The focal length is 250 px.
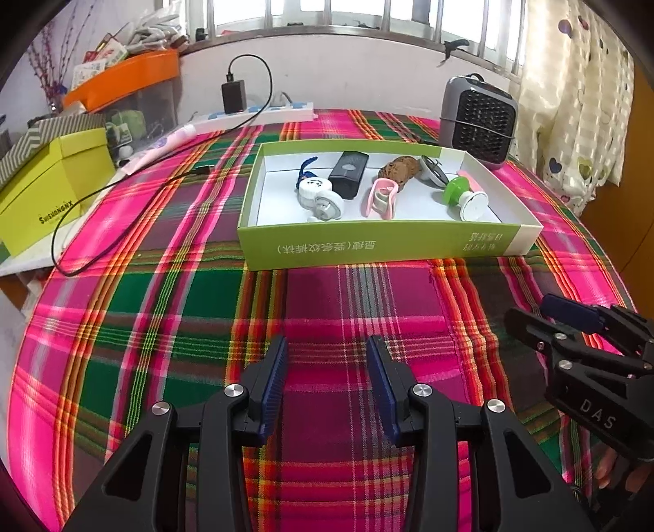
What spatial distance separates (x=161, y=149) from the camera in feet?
1.00

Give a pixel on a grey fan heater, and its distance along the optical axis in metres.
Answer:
(478, 121), 0.246 metres

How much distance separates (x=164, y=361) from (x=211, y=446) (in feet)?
0.30

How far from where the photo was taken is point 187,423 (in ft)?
0.21

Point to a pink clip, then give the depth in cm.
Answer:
(379, 199), 19.3 cm

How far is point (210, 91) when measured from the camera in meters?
0.45

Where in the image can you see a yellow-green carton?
[53, 184]

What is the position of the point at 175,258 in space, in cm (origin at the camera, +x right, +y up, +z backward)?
(-11.7, 1.5, -16.9)

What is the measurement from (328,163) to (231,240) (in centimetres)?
13.5

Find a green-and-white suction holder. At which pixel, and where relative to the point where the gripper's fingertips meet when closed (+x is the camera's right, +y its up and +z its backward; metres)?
(464, 196), offset (0.121, 0.107, -0.060)

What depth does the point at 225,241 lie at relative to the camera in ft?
0.59

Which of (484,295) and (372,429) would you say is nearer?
(372,429)

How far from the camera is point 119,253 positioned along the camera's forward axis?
0.17 m

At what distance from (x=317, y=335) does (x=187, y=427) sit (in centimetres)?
8.4

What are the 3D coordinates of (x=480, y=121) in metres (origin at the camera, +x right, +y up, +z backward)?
(0.207, 0.211, -0.245)

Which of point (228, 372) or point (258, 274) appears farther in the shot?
point (258, 274)

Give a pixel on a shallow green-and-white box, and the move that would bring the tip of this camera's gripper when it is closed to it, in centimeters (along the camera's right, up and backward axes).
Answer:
[379, 243], offset (3.2, 5.6, -1.9)

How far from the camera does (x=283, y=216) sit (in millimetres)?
195

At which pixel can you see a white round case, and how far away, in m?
(312,192), 0.187 m

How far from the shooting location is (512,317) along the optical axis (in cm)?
12.7

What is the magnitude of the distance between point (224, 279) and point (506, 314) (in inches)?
7.36

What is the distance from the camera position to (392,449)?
94mm

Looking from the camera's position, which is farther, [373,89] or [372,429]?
[373,89]
